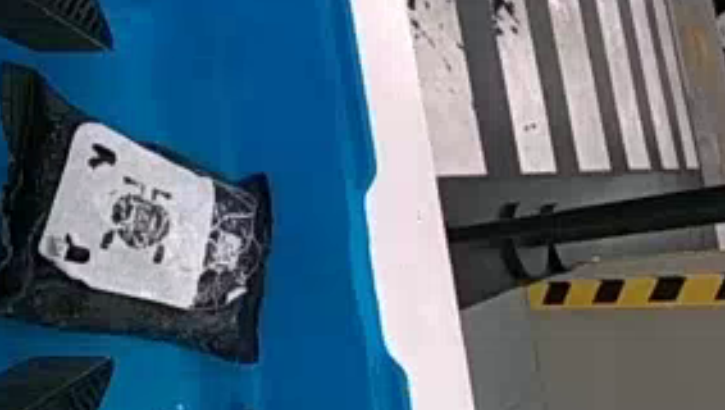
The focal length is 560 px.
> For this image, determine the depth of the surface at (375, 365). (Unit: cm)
24.8 cm
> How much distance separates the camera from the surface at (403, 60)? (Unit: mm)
433 mm
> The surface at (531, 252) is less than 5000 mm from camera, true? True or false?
true
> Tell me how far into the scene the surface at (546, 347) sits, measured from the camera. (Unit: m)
2.212 m
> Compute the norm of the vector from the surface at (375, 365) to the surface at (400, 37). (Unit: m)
0.274 m
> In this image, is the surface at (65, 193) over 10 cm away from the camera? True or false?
true
